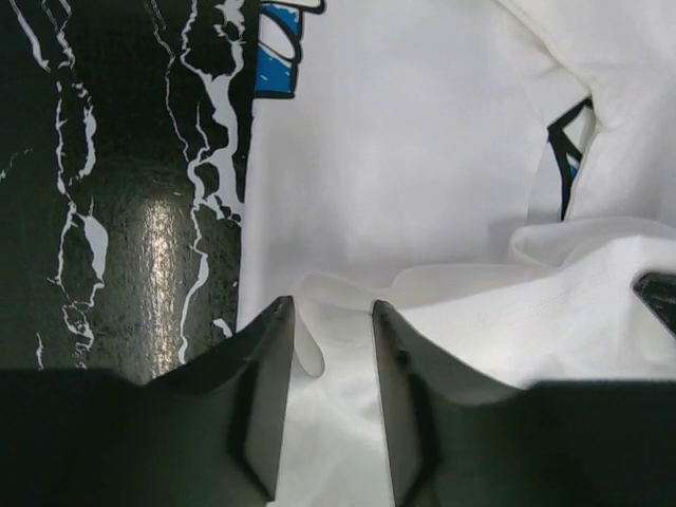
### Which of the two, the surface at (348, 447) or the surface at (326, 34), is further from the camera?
The surface at (348, 447).

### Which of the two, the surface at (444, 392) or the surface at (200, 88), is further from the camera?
The surface at (200, 88).

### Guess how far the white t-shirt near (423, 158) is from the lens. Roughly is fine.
178 mm.

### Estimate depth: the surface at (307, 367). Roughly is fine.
179 mm.

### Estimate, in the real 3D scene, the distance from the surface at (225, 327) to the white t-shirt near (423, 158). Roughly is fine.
117 mm.

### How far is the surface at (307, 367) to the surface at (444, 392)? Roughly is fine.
112 mm.

